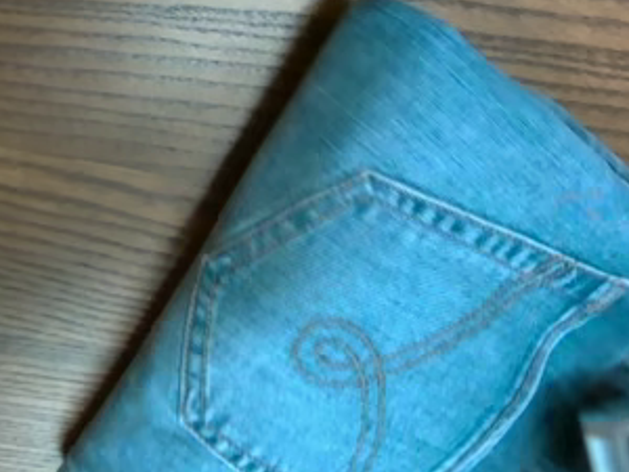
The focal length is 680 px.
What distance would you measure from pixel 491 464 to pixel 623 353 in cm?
6.4

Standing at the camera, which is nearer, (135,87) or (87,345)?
(135,87)

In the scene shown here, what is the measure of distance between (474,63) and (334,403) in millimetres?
120

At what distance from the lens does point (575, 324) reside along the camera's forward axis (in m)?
0.258

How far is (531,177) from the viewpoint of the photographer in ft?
0.756

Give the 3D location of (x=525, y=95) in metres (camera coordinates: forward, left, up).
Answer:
(0.225, -0.065, 0.044)

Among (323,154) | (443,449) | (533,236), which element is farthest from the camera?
(443,449)

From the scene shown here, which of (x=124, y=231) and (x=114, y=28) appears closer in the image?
(x=114, y=28)

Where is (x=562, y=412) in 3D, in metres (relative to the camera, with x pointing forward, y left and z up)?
(0.272, -0.094, -0.067)

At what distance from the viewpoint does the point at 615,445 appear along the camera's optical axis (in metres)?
0.251

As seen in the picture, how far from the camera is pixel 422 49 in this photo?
21.3 centimetres

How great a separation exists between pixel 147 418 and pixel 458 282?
0.381ft

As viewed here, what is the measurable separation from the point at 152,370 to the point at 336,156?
0.314 feet

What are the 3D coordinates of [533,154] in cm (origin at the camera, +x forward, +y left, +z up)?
(22.8, -6.8, 2.6)

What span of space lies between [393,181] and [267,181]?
0.040 m

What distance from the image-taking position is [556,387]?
10.50 inches

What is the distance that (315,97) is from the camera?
0.725ft

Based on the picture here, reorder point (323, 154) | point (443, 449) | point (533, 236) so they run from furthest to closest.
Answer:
point (443, 449), point (533, 236), point (323, 154)

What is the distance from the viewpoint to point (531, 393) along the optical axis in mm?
264

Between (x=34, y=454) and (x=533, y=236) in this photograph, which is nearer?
(x=533, y=236)

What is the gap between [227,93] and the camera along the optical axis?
0.248 m

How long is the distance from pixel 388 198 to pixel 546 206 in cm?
5.4

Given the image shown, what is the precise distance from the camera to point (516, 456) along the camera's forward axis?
274 millimetres
